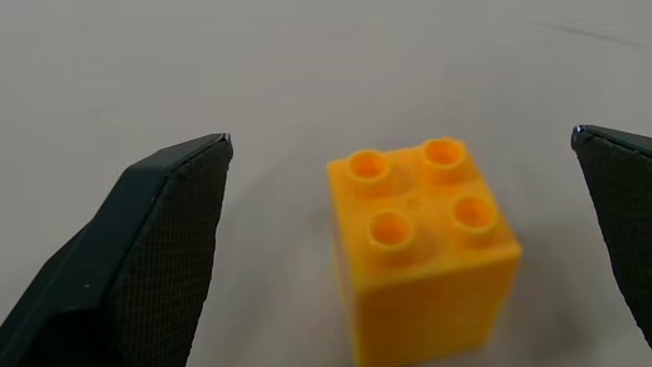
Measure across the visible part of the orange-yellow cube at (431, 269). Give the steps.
Physical size ≈ 4.6 cm
Edge pixels: (409, 148), (448, 356)
Size in pixels = √((448 - 409)² + (356 - 148)²) = 212 px
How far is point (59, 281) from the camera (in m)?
0.057
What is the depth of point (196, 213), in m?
0.081
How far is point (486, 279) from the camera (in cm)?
9.3
